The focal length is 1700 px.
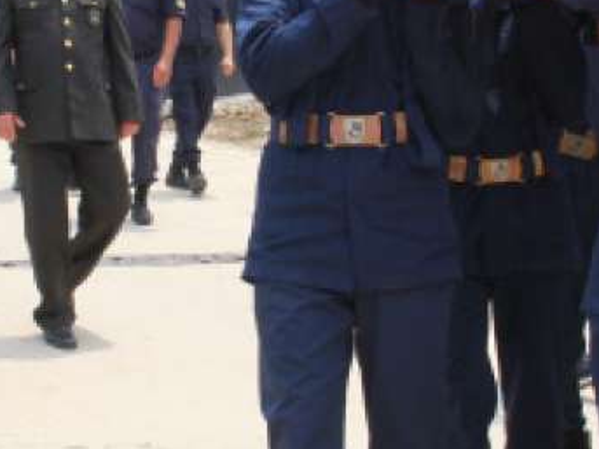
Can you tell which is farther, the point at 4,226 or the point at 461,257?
the point at 4,226

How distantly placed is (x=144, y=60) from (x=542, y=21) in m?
7.21

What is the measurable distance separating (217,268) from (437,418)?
597 cm

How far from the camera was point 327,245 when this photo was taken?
4.12m

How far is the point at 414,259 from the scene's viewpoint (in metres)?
4.15

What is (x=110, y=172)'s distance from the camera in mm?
8216

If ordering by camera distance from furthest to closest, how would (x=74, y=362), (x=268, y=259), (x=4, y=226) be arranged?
(x=4, y=226) → (x=74, y=362) → (x=268, y=259)

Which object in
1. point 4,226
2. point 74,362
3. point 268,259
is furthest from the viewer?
point 4,226

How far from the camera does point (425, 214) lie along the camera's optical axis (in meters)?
4.20

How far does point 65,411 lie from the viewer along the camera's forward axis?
22.0ft

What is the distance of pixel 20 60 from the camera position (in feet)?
27.1

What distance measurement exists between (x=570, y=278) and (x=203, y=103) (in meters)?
8.86

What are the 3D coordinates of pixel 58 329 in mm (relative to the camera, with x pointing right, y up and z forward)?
(-1124, -488, 7888)

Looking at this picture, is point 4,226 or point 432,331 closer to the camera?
point 432,331

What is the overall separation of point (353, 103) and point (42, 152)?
13.7ft

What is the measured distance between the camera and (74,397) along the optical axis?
6.94 m

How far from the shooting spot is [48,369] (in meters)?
7.41

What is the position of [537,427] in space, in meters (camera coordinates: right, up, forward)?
(0.69, -0.59, 5.02)

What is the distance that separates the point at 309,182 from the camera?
419 centimetres

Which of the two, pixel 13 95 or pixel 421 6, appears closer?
pixel 421 6

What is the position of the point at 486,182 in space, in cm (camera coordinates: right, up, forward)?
(53, 12, 490)

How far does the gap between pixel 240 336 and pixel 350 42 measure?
4.38m

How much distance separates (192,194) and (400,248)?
9400 mm
